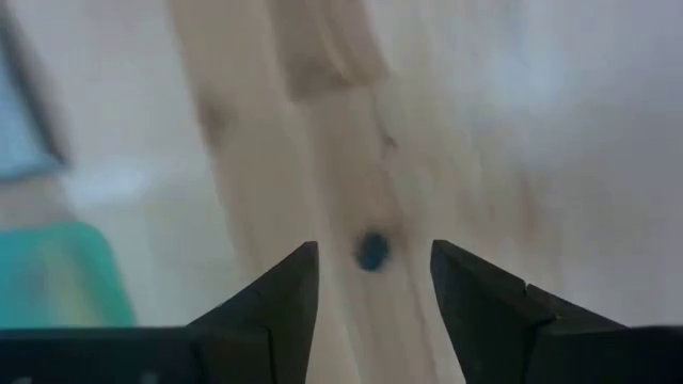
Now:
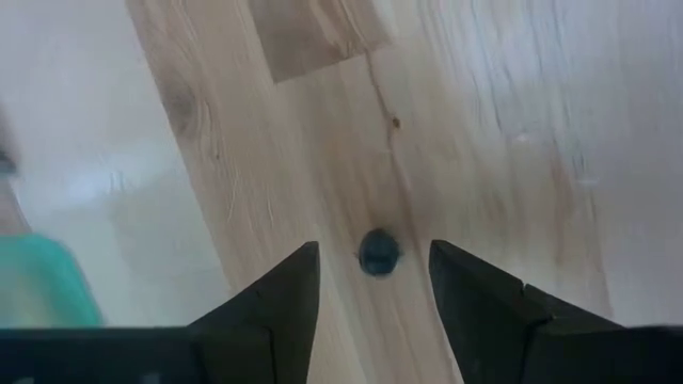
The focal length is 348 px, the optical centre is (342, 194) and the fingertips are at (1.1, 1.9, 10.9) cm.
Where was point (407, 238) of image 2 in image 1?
[396, 239]
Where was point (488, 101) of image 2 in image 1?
[468, 128]
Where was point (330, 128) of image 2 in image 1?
[335, 144]
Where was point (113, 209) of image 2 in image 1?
[147, 206]
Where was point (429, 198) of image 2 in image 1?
[417, 207]
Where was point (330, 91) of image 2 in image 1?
[337, 113]
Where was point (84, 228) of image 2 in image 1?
[121, 221]
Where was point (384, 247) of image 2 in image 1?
[378, 247]
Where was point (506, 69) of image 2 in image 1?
[485, 102]
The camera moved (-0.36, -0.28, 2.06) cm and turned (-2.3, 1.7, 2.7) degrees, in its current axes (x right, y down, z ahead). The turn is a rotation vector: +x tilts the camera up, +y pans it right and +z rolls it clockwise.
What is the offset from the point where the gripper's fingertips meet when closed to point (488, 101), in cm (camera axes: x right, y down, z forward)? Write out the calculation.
Same point in image 1: (468, 128)
Lens distortion: small
With the camera's turn undone = (468, 128) rotated by (2.3, -1.7, -2.7) degrees = (454, 109)
Parallax in x = 454 − 488 = -34 px
Pixels from centre = 454 − 342 = 112 px
Depth = (focal length × move right − pixels from centre × move ahead) / parallax = (348 × (-0.36) − 112 × 2.06) / (-34) = (-125.28 − 230.72) / (-34) = -356 / (-34) = 10.5 cm
Right of the camera = (x − centre x) × depth / focal length = (488 − 342) × 10.5 / 348 = 4.4 cm
Down from the camera = (y − centre y) × depth / focal length = (101 − 194) × 10.5 / 348 = -2.8 cm
From the fingertips = (right, down, depth) − fingertips = (4.4, -2.8, 10.5) − (1.1, 1.9, 10.9) = (3.3, -4.7, -0.4) cm
Between the fingers? no
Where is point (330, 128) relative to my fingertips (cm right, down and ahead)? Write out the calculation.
Same point in image 1: (335, 144)
Lens distortion: small
With the camera's turn undone = (335, 144) rotated by (2.3, -1.7, -2.7) degrees = (322, 130)
Parallax in x = 322 − 330 = -8 px, too small to triangulate
Depth ≈ 11.6 cm
Right of the camera = (x − centre x) × depth / focal length = (330 − 342) × 11.6 / 348 = -0.4 cm
Down from the camera = (y − centre y) × depth / focal length = (128 − 194) × 11.6 / 348 = -2.2 cm
From the fingertips = (right, down, depth) − fingertips = (-0.4, -2.2, 11.6) − (1.1, 1.9, 10.9) = (-1.5, -4.1, 0.7) cm
Between the fingers? no
